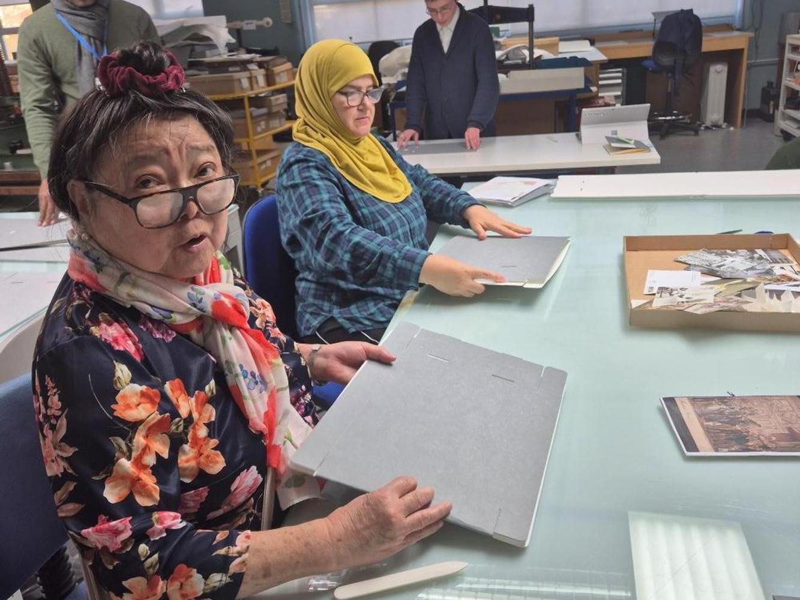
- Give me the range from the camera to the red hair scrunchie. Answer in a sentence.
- The distance between the camera and the red hair scrunchie comes out to 110.7 cm.
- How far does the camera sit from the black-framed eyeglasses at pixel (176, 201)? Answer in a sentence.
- From the lens, the black-framed eyeglasses at pixel (176, 201) are about 112.2 cm away.
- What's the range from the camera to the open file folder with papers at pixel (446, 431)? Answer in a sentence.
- The camera is separated from the open file folder with papers at pixel (446, 431) by 118.7 cm.
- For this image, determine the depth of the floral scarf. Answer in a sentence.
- The floral scarf sits 118.1 cm from the camera.
